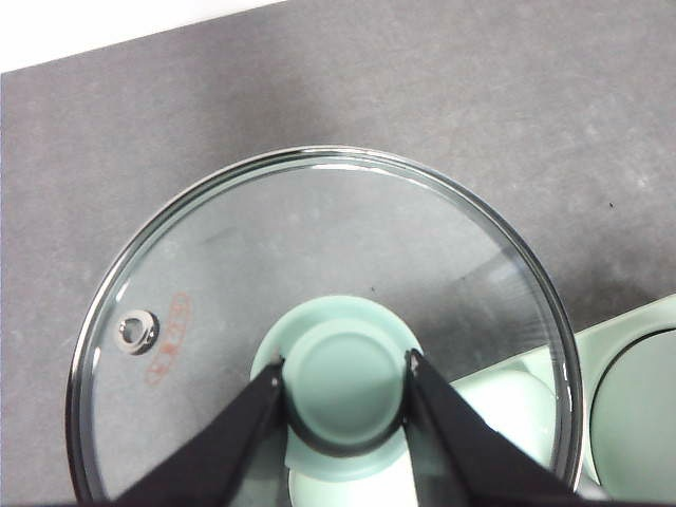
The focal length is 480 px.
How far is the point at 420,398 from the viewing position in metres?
0.097

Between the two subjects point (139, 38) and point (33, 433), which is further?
point (139, 38)

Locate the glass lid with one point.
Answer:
(211, 274)

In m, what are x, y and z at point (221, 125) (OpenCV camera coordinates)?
(-0.108, -0.112, 0.417)

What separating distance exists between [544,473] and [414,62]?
434 mm

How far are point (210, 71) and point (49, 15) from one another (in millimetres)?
128

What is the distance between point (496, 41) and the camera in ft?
1.514

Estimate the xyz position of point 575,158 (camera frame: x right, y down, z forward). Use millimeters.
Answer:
(205, -85, 430)

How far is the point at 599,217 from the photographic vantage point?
41.6cm

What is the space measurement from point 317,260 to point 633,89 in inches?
13.52

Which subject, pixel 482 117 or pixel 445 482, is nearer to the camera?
pixel 445 482

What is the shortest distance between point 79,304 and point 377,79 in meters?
0.314

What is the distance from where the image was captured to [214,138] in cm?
41.3

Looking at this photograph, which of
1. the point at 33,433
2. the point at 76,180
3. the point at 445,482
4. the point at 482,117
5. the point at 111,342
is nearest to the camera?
the point at 445,482

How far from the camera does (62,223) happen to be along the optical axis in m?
0.384

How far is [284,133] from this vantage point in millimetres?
419

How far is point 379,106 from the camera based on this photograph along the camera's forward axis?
43.3 centimetres

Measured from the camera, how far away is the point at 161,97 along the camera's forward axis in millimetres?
421
